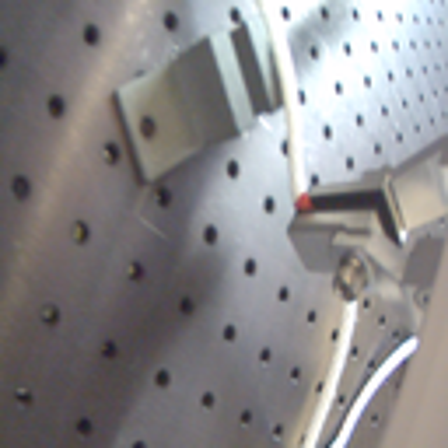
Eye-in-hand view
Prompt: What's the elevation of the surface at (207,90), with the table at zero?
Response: 1.8cm

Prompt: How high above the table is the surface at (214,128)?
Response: 1.5cm

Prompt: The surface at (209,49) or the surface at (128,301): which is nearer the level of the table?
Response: the surface at (128,301)

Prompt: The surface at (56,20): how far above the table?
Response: 0.0cm

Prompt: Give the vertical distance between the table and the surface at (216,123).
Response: 1.7cm

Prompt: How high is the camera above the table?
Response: 12.8cm

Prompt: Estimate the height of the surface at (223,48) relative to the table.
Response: 2.8cm

